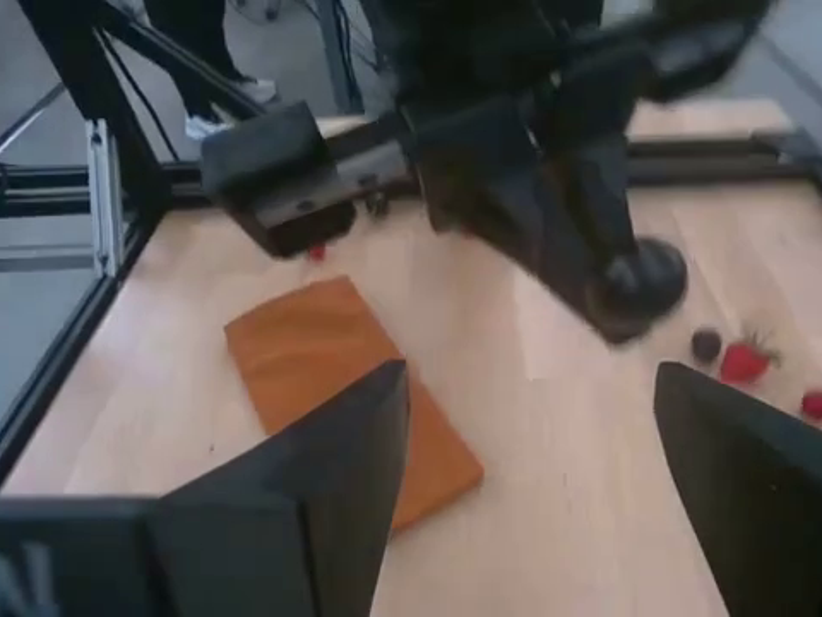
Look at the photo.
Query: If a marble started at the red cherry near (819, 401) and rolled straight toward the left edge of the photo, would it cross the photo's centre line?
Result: yes
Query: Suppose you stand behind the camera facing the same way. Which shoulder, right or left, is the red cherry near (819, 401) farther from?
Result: left
